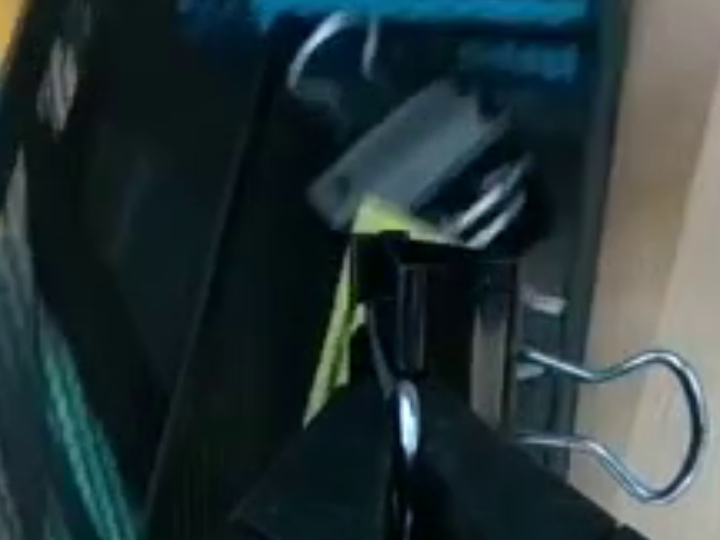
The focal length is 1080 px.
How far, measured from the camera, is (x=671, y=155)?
0.19m

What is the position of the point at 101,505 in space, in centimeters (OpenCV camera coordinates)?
(-3.7, 3.3, 15.2)

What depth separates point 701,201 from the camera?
0.611 ft

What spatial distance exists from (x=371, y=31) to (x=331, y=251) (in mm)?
34

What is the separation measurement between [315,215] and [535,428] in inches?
1.85

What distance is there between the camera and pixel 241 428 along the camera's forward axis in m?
0.16

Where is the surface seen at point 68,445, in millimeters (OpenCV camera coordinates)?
(-41, 25, 150)

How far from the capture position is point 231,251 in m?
0.16

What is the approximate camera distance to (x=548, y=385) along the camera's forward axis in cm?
17.0

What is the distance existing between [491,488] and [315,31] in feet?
0.33

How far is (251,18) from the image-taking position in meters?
0.17

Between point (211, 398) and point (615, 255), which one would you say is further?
point (615, 255)

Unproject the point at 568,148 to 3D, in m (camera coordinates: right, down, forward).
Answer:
(0.031, -0.018, 0.163)

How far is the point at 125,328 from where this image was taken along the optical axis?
0.514ft

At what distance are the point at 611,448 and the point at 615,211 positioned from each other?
0.136 ft

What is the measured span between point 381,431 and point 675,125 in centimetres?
11.9

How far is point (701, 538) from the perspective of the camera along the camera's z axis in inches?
6.54

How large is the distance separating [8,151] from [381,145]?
7.2 centimetres

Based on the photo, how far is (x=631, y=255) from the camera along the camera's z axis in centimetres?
18.5
